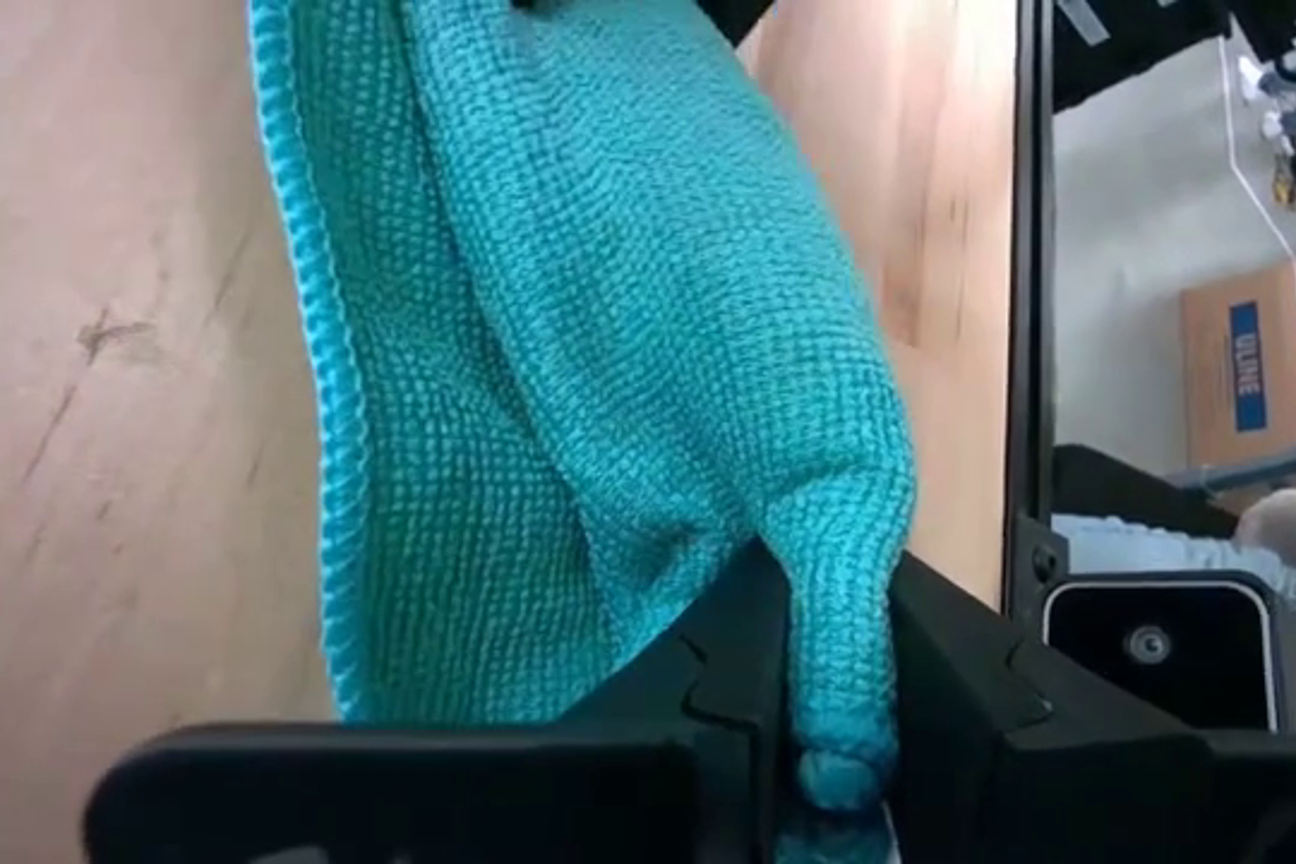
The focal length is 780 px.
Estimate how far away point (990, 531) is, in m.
0.17
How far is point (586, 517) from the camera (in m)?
0.10
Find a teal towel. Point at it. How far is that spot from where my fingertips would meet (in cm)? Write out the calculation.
Where the fingertips would meet: at (836, 575), depth ≈ 11.0 cm
Teal towel: at (606, 394), depth ≈ 10.4 cm
Forward = object depth − fingertip depth = 10.4 − 11.0 = -0.6 cm
Right of the fingertips ≈ -3.1 cm
Down from the fingertips ≈ -2.5 cm
Straight-line distance = √(forward² + right² + down²) = √((-0.6)² + (-3.1)² + (-2.5)²) = 4.0 cm
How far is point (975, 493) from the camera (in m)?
0.16
